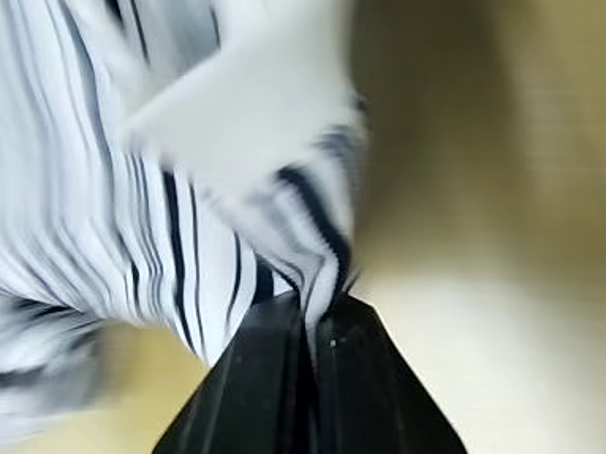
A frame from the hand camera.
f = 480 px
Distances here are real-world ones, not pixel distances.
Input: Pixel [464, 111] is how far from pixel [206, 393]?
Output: The distance separating pixel [206, 393] and pixel [464, 111] is roughly 8.2 cm.
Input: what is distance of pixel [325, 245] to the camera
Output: The estimated depth of pixel [325, 245] from the camera is 9.2 cm.
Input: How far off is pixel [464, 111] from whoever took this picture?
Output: The picture puts pixel [464, 111] at a depth of 10.8 cm.
